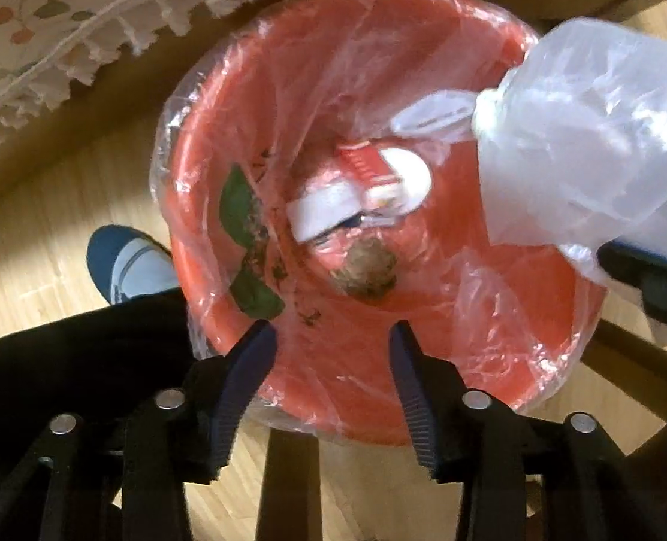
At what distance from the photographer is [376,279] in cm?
44.2

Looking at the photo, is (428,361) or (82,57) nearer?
(428,361)

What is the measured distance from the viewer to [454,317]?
31.7cm

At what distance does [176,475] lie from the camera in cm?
5.6

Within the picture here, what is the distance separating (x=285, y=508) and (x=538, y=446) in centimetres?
25.9

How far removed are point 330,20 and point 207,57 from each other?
0.250 ft

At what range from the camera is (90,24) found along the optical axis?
11.8cm

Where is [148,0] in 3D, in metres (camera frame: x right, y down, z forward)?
(-0.086, -0.125, 0.121)

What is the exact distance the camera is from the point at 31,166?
42.8 centimetres

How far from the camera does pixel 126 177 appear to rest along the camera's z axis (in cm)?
45.5

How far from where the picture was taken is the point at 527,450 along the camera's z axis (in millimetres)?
65

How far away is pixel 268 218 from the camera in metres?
0.324

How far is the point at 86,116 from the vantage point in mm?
398

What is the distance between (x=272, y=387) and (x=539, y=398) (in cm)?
18.9

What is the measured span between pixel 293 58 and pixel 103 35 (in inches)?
4.65

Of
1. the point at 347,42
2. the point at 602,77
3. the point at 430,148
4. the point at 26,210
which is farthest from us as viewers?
the point at 26,210

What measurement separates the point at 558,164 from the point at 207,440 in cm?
11.0

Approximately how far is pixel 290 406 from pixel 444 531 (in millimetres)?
695

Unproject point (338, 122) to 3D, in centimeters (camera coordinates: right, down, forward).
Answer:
(0.7, -16.0, 37.8)

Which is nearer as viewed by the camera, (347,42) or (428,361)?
(428,361)

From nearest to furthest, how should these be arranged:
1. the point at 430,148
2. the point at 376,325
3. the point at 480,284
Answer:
the point at 480,284, the point at 376,325, the point at 430,148

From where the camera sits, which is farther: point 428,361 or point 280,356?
point 280,356

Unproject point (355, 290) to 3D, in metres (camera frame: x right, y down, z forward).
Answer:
(0.026, 0.024, 0.439)
